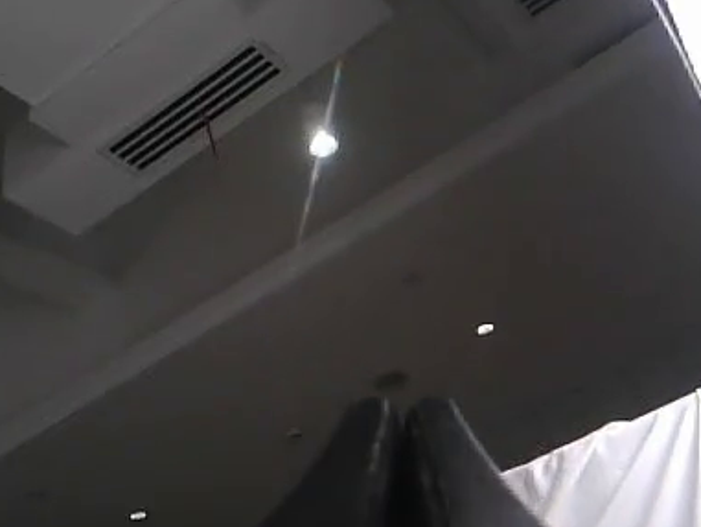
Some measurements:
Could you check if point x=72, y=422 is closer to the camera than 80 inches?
no
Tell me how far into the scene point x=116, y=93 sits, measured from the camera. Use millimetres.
approx. 2829 millimetres
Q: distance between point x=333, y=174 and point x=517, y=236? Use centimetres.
approx. 74.0 centimetres
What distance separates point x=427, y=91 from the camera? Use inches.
approx. 123.4 inches
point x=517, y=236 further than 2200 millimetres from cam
yes
